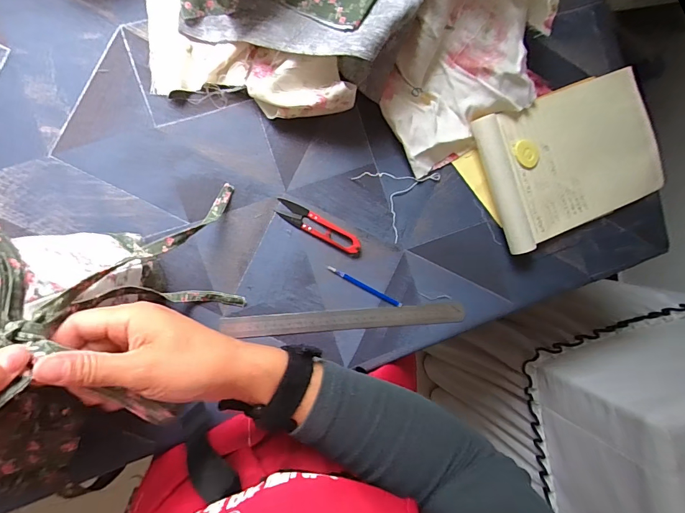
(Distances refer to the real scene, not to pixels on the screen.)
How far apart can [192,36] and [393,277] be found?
0.389 metres

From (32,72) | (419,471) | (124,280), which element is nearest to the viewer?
(419,471)

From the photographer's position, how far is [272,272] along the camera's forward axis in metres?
0.498

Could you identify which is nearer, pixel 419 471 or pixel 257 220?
pixel 419 471

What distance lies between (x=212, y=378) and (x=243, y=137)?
32.8cm

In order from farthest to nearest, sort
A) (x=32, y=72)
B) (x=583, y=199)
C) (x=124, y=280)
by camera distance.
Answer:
(x=583, y=199) → (x=32, y=72) → (x=124, y=280)

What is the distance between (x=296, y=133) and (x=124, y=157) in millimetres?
208

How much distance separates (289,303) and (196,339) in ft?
0.785

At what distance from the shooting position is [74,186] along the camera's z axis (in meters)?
0.458

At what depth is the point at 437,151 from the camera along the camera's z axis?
0.510 m

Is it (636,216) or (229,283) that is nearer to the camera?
(229,283)

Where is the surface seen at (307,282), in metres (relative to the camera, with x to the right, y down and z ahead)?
(-0.046, 0.034, 0.506)

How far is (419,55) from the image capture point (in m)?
0.478

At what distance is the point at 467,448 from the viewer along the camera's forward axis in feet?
1.002

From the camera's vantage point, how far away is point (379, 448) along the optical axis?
0.296 metres

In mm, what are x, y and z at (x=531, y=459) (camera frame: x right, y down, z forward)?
(421, 453, 864)

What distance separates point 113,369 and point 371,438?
0.609 feet

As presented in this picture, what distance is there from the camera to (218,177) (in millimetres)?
486

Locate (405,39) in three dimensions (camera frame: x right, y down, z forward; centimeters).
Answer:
(7.6, -26.0, 46.5)

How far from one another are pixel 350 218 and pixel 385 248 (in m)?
0.061

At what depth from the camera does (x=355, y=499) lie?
0.795 ft

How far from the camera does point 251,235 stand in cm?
49.3

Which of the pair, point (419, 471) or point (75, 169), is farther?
point (75, 169)
